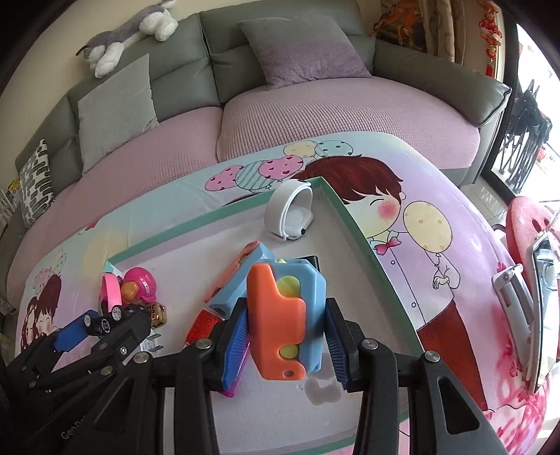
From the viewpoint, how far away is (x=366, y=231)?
7.98 inches

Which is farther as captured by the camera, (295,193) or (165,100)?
(165,100)

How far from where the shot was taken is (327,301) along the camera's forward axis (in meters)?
0.109

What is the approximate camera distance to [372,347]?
7.3 centimetres

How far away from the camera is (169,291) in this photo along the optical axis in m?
0.204

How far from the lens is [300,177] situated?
0.862 ft

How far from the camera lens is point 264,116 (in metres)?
0.426

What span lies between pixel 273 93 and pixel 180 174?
0.400 meters

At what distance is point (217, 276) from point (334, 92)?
22.23 inches

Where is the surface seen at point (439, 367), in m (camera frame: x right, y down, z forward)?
(0.058, 0.045, 0.056)

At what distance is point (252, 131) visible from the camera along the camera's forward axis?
0.407 metres

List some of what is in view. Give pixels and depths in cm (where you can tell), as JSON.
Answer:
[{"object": "red stool", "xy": [529, 228]}, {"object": "tray", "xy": [338, 257], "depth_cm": 19.7}, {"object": "white wristband", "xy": [291, 210]}]

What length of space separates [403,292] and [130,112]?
36.62 inches

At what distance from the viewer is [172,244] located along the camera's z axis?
229 mm

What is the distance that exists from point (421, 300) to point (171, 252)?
10.50 inches

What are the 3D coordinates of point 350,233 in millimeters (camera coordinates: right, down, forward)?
(62, -13, 193)

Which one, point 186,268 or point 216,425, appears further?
point 186,268
